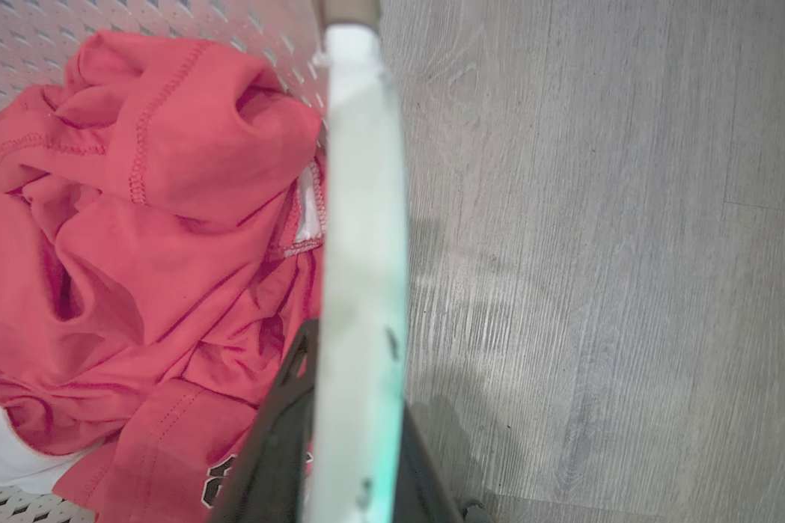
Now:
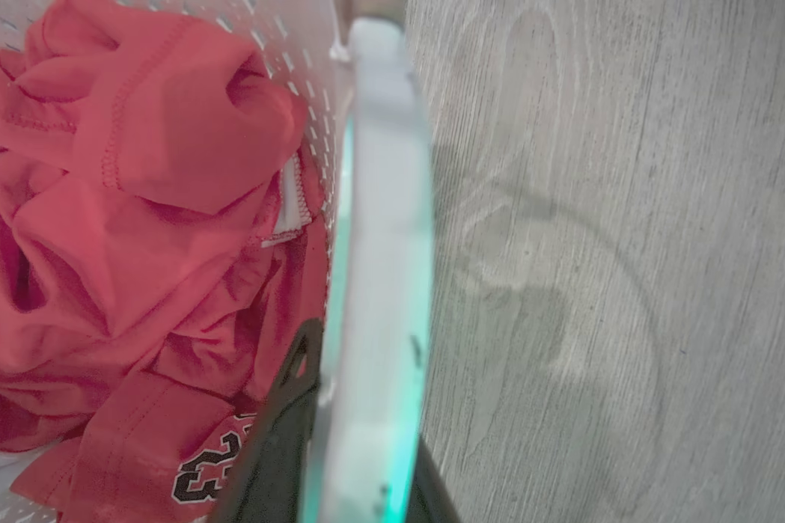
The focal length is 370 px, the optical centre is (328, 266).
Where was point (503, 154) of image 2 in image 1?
[469, 38]
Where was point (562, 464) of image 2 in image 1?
[520, 223]
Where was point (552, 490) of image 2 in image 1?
[515, 241]
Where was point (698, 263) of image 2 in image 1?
[591, 94]
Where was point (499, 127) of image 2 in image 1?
[466, 24]
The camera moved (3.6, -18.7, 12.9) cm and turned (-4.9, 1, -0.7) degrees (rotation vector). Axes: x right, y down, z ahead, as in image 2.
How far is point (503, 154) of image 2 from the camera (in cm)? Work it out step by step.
Same point in image 1: (469, 38)
Lens distortion: small
Without the rotation = (469, 38) rotated by (4.9, -1, 0.7) degrees = (473, -5)
Shift in y = -5 - 154 = -159 px
Pixels from centre = -5 - 266 = -271 px
Depth = (focal length · move down - pixels from centre · move ahead) / shift = (370 · (-18.7) - (-271) · 12.9) / (-159) = (-6919 - (-3495.9)) / (-159) = -3423.1 / (-159) = 21.5 cm
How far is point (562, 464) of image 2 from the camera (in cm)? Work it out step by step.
Same point in image 1: (520, 223)
Lens distortion: small
Without the rotation = (520, 223) rotated by (4.9, -1, 0.7) degrees = (515, 193)
Shift in y = 193 - 464 = -271 px
Pixels from centre = 193 - 266 = -73 px
Depth = (focal length · move down - pixels from centre · move ahead) / shift = (370 · (-18.7) - (-73) · 12.9) / (-271) = (-6919 - (-941.7)) / (-271) = -5977.3 / (-271) = 22.1 cm
